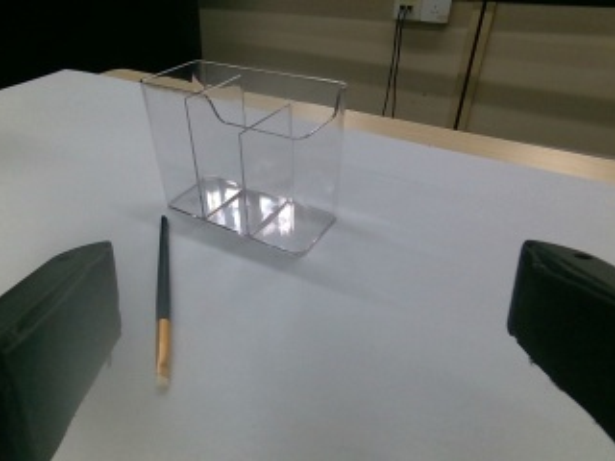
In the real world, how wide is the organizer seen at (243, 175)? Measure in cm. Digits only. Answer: 13.2
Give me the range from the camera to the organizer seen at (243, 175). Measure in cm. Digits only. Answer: 26.7
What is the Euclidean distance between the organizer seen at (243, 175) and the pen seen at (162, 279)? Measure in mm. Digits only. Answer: 83
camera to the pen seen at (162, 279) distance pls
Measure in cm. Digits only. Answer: 26.1
